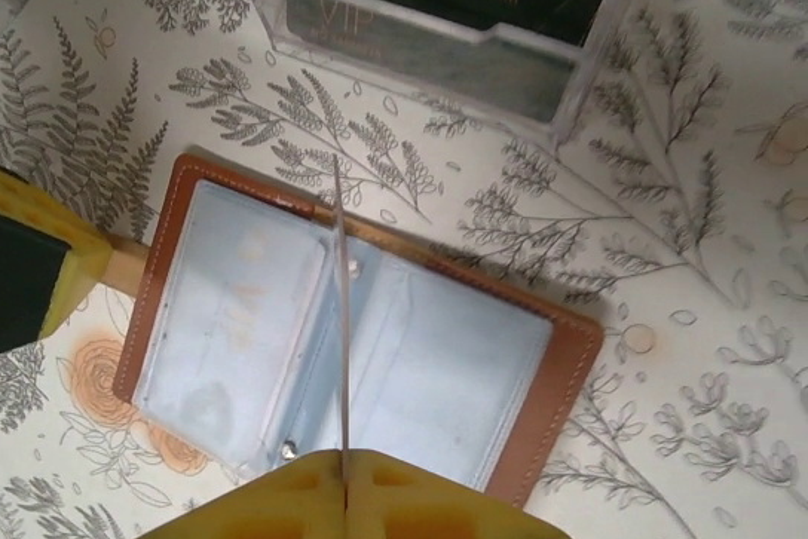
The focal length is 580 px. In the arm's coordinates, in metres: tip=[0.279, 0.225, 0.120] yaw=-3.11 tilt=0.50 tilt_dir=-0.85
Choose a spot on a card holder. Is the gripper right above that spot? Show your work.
Card holder: at (470, 368)
Going straight down, the gripper lands at: (440, 350)
Error right in the image ≈ 0.008 m
Error up in the image ≈ -0.006 m
Image right, in the arm's axes = (cos(yaw), sin(yaw)) = (cos(-3.11), sin(-3.11)) = (-1.000, -0.032)
Image up, in the arm's axes = (-sin(yaw), cos(yaw)) = (0.032, -1.000)
Move = error right * image right + error up * image up = 0.008 * (-1.000, -0.032) + (-0.006) * (0.032, -1.000) = (-0.008, 0.006) m
Goal = tip + move = (0.279, 0.225) + (-0.008, 0.006) = (0.271, 0.231) m
Length of the move = sqrt((-0.008)^2 + 0.006^2) = 0.010 m
Lined up (within 0.02 m)? 0.010 < 0.02, so yes
